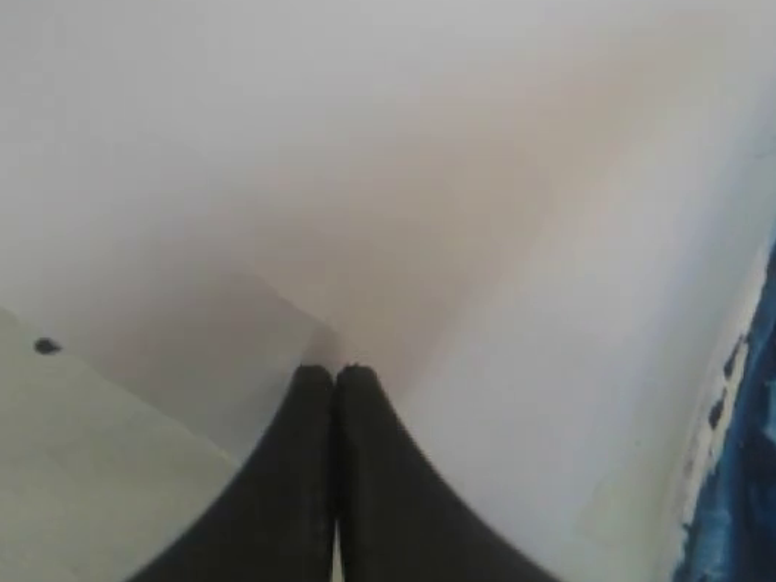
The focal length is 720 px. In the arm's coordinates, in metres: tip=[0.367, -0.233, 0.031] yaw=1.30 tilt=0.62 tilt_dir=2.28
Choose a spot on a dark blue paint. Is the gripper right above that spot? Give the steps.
Dark blue paint: at (739, 562)
Going straight down, the gripper lands at: (311, 415)
Error right in the image ≈ 0.094 m
Error up in the image ≈ -0.032 m
Image right, in the arm's axes = (cos(yaw), sin(yaw)) = (cos(1.30), sin(1.30)) = (0.267, 0.964)
Image up, in the arm's axes = (-sin(yaw), cos(yaw)) = (-0.964, 0.267)
Move = error right · image right + error up · image up = 0.094 · (0.267, 0.964) + (-0.032) · (-0.964, 0.267) = (0.056, 0.082) m
Goal = tip + move = (0.367, -0.233) + (0.056, 0.082) = (0.423, -0.151) m
Length of the move = √(0.056² + 0.082²) = 0.099 m
Lined up (within 0.02 m)? 0.099 ≥ 0.02, so no
